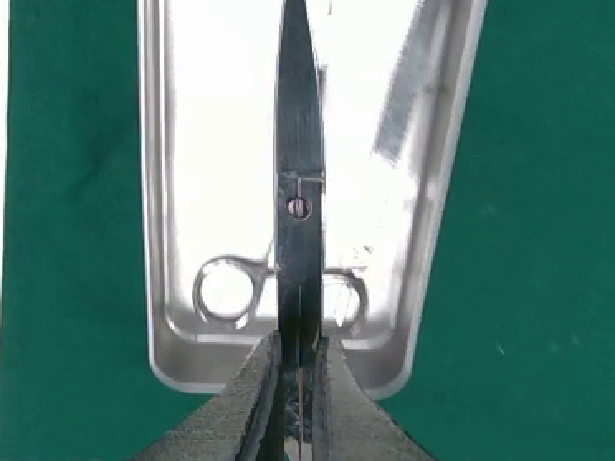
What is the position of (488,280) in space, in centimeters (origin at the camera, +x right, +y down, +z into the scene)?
(6.7, 1.8, 23.7)

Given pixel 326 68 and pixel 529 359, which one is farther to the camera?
pixel 529 359

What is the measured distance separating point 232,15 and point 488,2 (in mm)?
77

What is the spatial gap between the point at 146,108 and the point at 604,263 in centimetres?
17.0

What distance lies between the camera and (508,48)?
8.02 inches

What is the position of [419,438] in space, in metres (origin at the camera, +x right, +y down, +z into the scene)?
(0.047, 0.088, 0.267)

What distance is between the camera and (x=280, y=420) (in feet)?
0.325

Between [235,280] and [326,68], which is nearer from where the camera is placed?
[326,68]

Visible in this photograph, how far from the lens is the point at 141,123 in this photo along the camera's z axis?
0.674 ft

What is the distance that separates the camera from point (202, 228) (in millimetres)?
224

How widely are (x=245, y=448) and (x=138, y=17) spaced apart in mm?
150

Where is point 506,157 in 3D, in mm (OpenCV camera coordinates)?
(67, -24, 218)

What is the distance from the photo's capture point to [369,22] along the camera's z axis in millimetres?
199

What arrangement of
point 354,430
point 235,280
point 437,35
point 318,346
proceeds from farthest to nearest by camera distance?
point 235,280, point 437,35, point 318,346, point 354,430

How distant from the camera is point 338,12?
19.8cm

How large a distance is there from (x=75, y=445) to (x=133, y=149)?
0.129 metres

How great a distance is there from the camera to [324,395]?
0.103 meters

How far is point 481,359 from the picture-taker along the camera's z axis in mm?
252

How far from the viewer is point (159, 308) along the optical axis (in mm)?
231

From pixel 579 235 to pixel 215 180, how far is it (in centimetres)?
13.0

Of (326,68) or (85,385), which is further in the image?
(85,385)

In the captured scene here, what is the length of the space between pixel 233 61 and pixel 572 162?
4.62 inches

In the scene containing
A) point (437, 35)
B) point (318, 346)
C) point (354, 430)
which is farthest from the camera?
point (437, 35)
